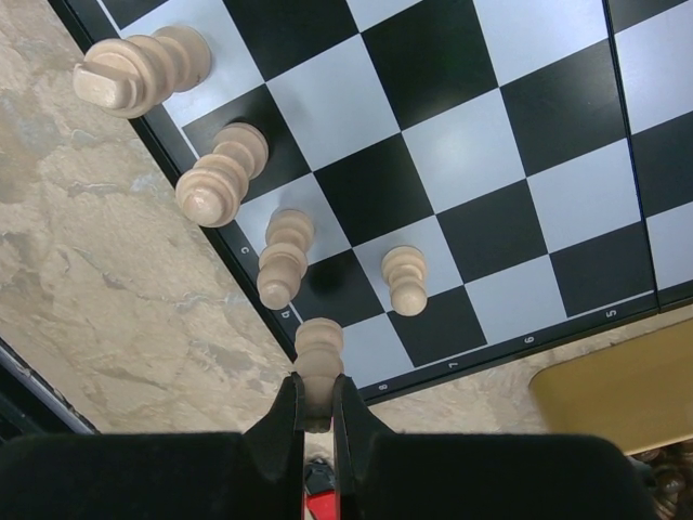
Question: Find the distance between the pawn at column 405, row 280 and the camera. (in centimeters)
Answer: 15.5 cm

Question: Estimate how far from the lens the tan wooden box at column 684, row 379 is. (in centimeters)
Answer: 18.5 cm

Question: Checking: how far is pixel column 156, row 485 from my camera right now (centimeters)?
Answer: 3.0 cm

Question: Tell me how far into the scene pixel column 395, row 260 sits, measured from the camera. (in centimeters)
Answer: 16.6 cm

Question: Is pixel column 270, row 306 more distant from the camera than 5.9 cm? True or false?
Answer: true

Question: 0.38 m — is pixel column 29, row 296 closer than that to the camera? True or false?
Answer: true

